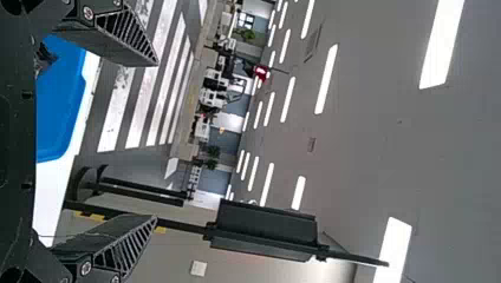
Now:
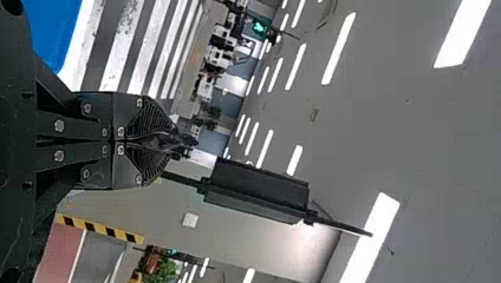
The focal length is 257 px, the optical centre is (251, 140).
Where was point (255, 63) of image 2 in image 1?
[249, 99]
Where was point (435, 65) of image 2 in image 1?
[420, 86]
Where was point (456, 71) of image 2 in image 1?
[442, 89]
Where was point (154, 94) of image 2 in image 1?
[152, 141]
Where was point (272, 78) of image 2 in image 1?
[266, 112]
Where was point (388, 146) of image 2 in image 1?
[389, 169]
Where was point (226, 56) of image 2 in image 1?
[219, 96]
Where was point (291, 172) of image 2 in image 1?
[296, 206]
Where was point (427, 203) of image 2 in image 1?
[439, 224]
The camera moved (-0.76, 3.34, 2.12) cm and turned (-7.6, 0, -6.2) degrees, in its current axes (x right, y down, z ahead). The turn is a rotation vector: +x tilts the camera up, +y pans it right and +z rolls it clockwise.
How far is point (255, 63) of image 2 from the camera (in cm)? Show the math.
Match in image 1: (249, 99)
Lens distortion: small
Without the rotation = (249, 99) rotated by (7.6, 0, 6.2) degrees = (255, 63)
Parallax in x = 255 - 255 = 0 px, too small to triangulate
Estimated depth ≈ 880.4 cm
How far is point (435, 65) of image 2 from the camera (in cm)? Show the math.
Match in image 1: (420, 86)
Lens distortion: small
Without the rotation = (420, 86) rotated by (7.6, 0, 6.2) degrees = (432, 69)
Parallax in y = 69 - 65 = 4 px, too small to triangulate
Estimated depth ≈ 214.1 cm
